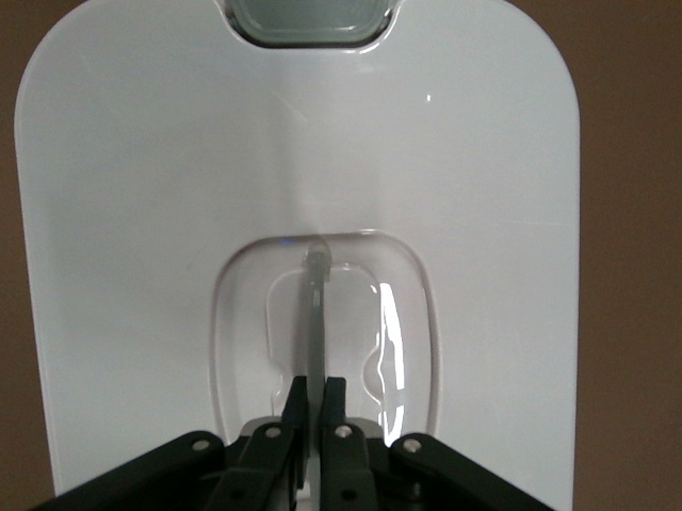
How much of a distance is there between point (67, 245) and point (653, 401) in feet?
1.486

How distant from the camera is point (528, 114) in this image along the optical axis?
0.567ft

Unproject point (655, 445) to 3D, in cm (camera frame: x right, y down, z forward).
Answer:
(28.2, 16.8, 37.1)

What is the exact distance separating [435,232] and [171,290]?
112 mm

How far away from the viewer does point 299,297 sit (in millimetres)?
177

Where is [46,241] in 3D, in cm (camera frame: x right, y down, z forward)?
(-11.7, -0.7, 16.1)

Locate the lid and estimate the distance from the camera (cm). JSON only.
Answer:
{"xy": [139, 213], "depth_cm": 16.3}

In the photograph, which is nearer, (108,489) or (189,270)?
(108,489)

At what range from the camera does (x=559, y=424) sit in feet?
0.631

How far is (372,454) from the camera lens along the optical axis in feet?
0.369

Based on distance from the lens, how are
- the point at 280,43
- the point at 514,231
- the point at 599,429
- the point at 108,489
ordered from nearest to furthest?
the point at 108,489
the point at 280,43
the point at 514,231
the point at 599,429

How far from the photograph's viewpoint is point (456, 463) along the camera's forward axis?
4.05 inches

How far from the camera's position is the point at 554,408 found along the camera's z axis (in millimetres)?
191

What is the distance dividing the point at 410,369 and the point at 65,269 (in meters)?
0.148

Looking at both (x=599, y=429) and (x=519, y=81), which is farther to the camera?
(x=599, y=429)

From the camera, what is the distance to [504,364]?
0.186 metres

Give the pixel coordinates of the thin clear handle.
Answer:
(315, 309)

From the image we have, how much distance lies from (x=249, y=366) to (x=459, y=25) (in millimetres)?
166

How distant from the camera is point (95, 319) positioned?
6.56 inches
